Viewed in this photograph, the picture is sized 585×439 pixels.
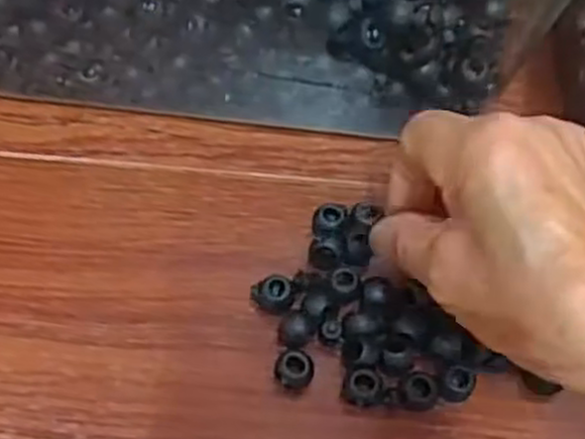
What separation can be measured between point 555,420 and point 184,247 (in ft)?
0.572

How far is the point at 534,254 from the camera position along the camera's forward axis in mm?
226

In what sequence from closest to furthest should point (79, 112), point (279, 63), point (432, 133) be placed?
point (432, 133), point (279, 63), point (79, 112)

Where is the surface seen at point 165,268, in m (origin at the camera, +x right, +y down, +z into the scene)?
(-0.056, 0.022, 0.336)

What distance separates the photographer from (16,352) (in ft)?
1.010

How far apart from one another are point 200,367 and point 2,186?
0.129 meters

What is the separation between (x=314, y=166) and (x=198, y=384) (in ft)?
0.404

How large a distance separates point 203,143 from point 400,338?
0.455 ft

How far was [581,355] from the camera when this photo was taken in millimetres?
217

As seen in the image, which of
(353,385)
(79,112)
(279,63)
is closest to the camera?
(353,385)

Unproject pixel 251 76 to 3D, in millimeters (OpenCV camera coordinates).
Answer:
(-19, -63, 352)

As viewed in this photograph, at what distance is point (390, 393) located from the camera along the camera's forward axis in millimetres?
305

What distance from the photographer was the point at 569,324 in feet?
0.716

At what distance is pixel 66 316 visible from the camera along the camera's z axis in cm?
32.0

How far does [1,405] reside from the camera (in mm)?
296

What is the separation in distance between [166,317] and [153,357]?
1.9 cm

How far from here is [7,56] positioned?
356 millimetres

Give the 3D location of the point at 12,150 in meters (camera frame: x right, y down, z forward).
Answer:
(-0.134, -0.033, 0.369)

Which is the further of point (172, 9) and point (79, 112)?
point (79, 112)

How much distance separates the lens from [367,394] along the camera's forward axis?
30.4cm

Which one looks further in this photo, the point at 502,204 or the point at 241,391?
the point at 241,391

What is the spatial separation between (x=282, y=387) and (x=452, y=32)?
16.9cm
